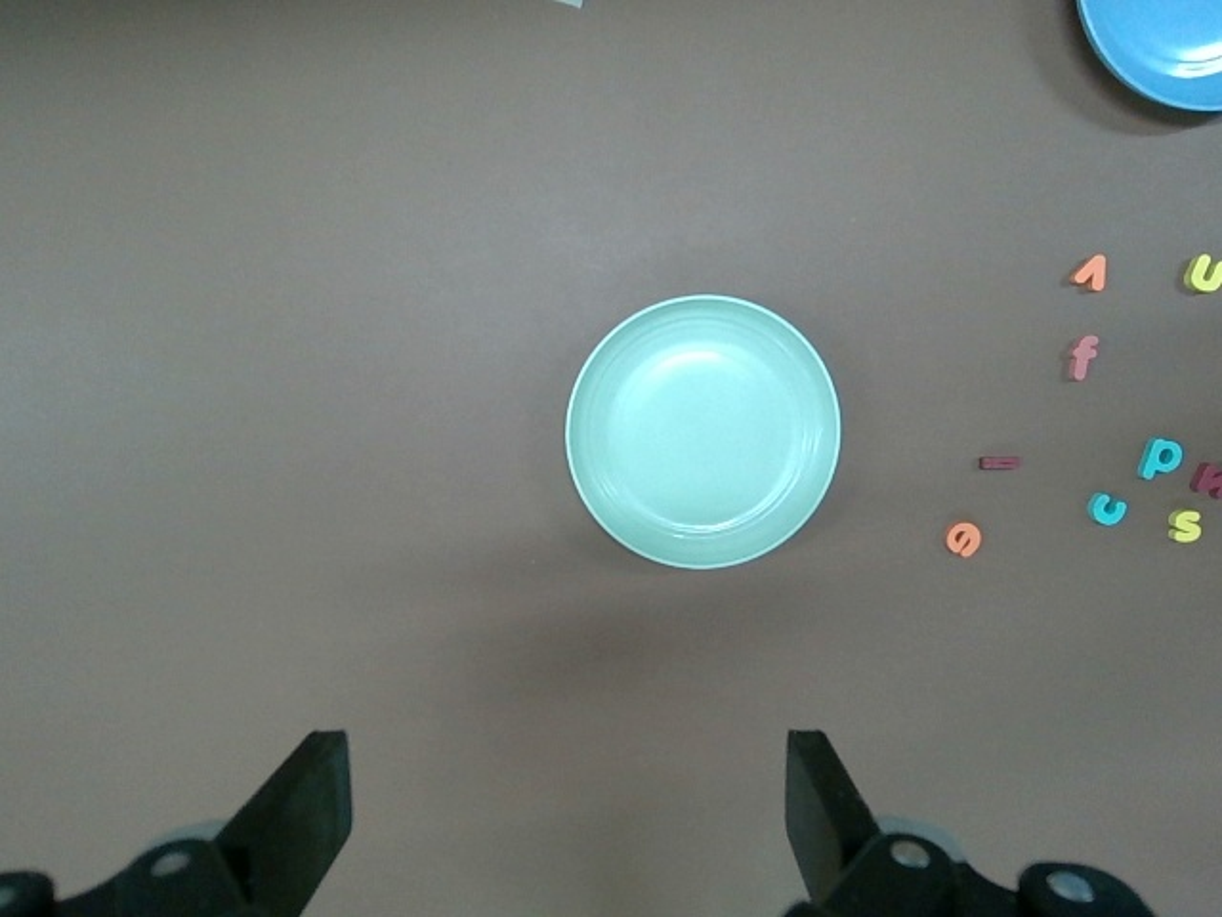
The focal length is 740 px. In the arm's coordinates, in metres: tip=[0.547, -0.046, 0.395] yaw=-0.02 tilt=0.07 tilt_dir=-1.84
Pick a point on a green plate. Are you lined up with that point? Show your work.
Green plate: pixel (701, 430)
Going straight down, the gripper lands at: (612, 467)
Gap right in the image ≈ 0.066 m
Gap up in the image ≈ 0.025 m
Image right, in the arm's axes = (cos(yaw), sin(yaw)) = (cos(-0.02), sin(-0.02)) = (1.000, -0.020)
Image up, in the arm's axes = (-sin(yaw), cos(yaw)) = (0.020, 1.000)
Move = gap right × image right + gap up × image up = 0.066 × (1.000, -0.020) + 0.025 × (0.020, 1.000) = (0.067, 0.024) m
Goal = tip + move = (0.547, -0.046) + (0.067, 0.024) = (0.614, -0.022) m
Length of the move = √(0.067² + 0.024²) = 0.071 m
Lined up (within 0.02 m)? 0.071 ≥ 0.02, so no
